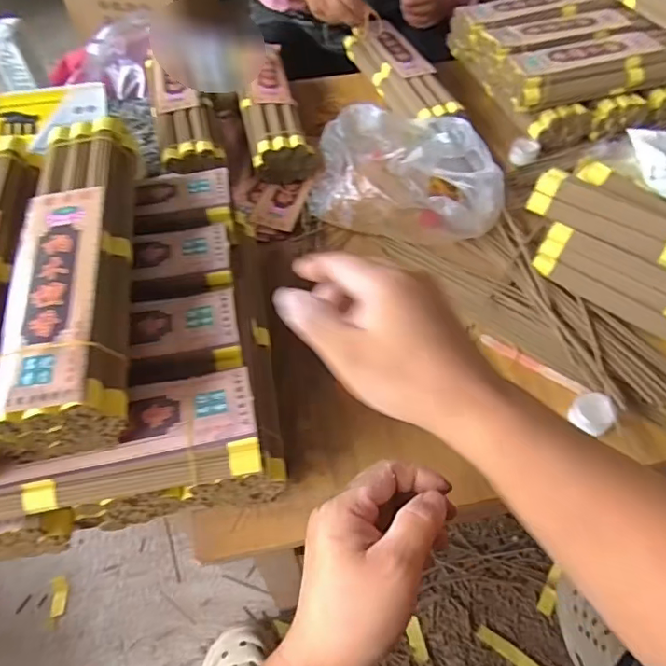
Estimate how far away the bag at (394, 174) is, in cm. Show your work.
Opposite edges: (308, 196), (505, 196)
Physical size ≈ 25.0 cm
Size in pixels = 505 − 308 = 197 px
Focal length ≈ 540 px
Distance from the camera = focal length × physical size ÷ size in pixels = 540 × 25.0 ÷ 197 = 68.5 cm
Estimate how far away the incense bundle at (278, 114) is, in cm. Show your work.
Opposite edges: (266, 46), (314, 174)
Physical size ≈ 20.5 cm
Size in pixels = √((314 − 266)² + (174 − 46)²) = 137 px
Distance from the camera = focal length × physical size ÷ size in pixels = 540 × 20.5 ÷ 137 = 80.8 cm
